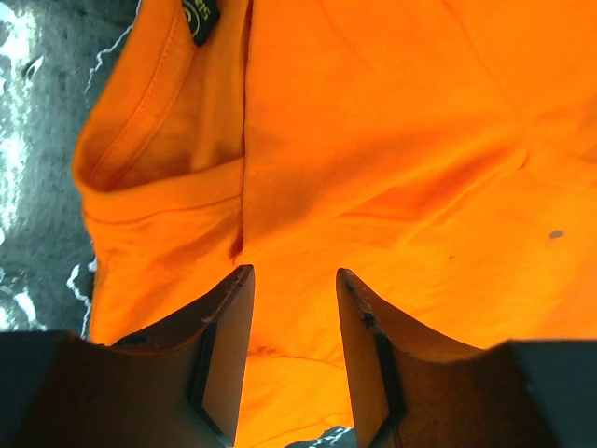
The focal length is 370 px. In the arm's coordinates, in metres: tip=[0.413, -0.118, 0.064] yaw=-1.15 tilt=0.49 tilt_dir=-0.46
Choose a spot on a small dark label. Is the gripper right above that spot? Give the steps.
Small dark label: pixel (201, 27)
Where the gripper would land: (266, 228)
Gap right in the image ≈ -0.018 m
Gap up in the image ≈ 0.087 m
Image right, in the arm's axes = (cos(yaw), sin(yaw)) = (cos(-1.15), sin(-1.15)) = (0.408, -0.913)
Image up, in the arm's axes = (-sin(yaw), cos(yaw)) = (0.913, 0.408)
Move = gap right · image right + gap up · image up = -0.018 · (0.408, -0.913) + 0.087 · (0.913, 0.408) = (0.072, 0.052) m
Goal = tip + move = (0.413, -0.118) + (0.072, 0.052) = (0.485, -0.066) m
Distance to move = √(0.072² + 0.052²) = 0.089 m
Lined up (within 0.02 m)? 0.089 ≥ 0.02, so no
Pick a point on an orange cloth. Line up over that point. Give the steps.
Orange cloth: pixel (407, 144)
Where the gripper would land: (266, 228)
Gap right in the image ≈ 0.077 m
Gap up in the image ≈ 0.033 m
Image right, in the arm's axes = (cos(yaw), sin(yaw)) = (cos(-1.15), sin(-1.15)) = (0.408, -0.913)
Image up, in the arm's axes = (-sin(yaw), cos(yaw)) = (0.913, 0.408)
Move = gap right · image right + gap up · image up = 0.077 · (0.408, -0.913) + 0.033 · (0.913, 0.408) = (0.062, -0.057) m
Goal = tip + move = (0.413, -0.118) + (0.062, -0.057) = (0.475, -0.175) m
Distance to move = √(0.062² + (-0.057)²) = 0.084 m
Lined up already (within 0.02 m)? 0.084 ≥ 0.02, so no
